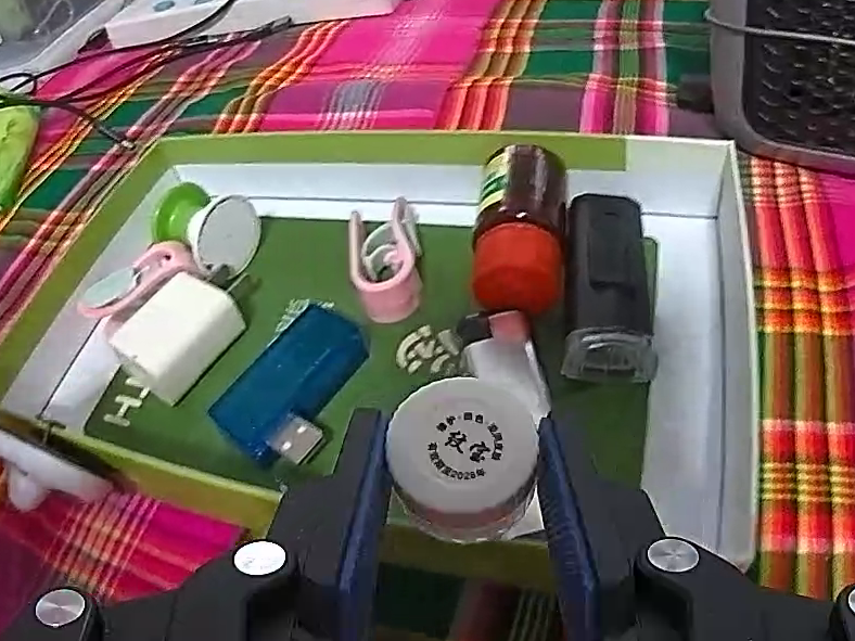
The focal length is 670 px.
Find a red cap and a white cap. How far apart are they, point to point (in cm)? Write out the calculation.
Red cap: pixel (518, 261), depth ≈ 20.0 cm
White cap: pixel (463, 443), depth ≈ 11.1 cm
Offset across the image ≈ 3.6 cm
Depth offset = 20.0 − 11.1 = 8.9 cm
Distance = √(offset across the image² + depth offset²) = √(3.6² + 8.9²) = 9.6 cm
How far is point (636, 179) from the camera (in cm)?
23.2
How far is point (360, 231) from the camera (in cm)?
23.9
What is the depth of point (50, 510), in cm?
18.6
